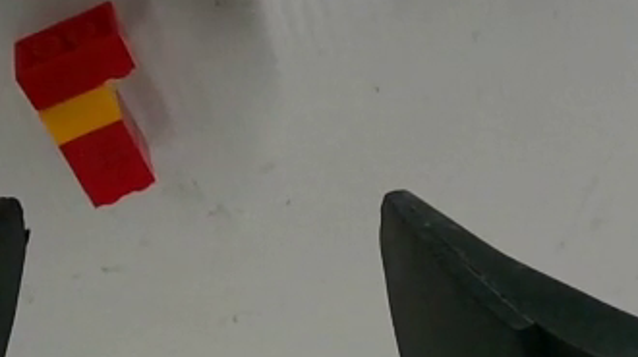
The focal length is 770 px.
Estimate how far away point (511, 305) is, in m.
0.09
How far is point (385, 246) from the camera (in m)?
0.15
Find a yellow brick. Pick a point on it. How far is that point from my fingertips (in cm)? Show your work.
Where the fingertips would meet: at (201, 214), depth ≈ 14.9 cm
Yellow brick: at (89, 110), depth ≈ 16.8 cm
Forward = object depth - fingertip depth = 16.8 - 14.9 = 1.9 cm
Right of the fingertips ≈ -2.5 cm
Down from the fingertips ≈ -2.0 cm
Straight-line distance = sqrt(forward^2 + right^2 + down^2) = sqrt(1.9^2 + (-2.5)^2 + (-2.0)^2) = 3.7 cm
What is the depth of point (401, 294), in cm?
13.3
